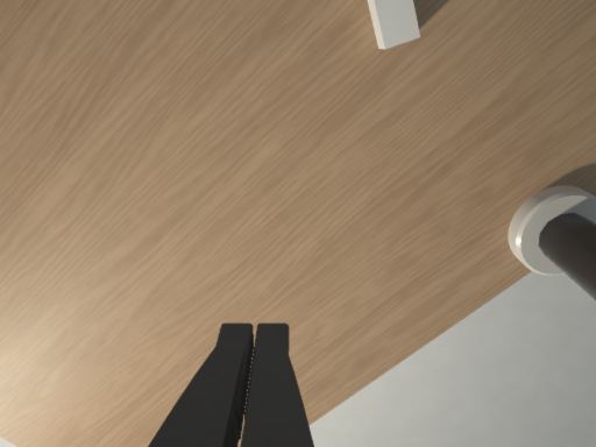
Q: closest to cam between point (87,384) and point (389,383)? Answer in JSON.
A: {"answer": "point (87,384)"}
Q: Estimate the camera's range to point (5,7). Use m. Roughly is fine. Answer in JSON.
A: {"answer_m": 0.35}
Q: How much further away from here is point (18,389) than point (217,155)? Use m. Roughly is fine. Answer in JSON.
A: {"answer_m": 0.11}
Q: Is point (312,119) more than 0.18 metres from where the picture was taken? Answer in JSON.
A: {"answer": true}
Q: Taking 0.19 metres as the threshold, is point (30,137) beyond it from the camera? Answer in JSON.
A: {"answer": true}
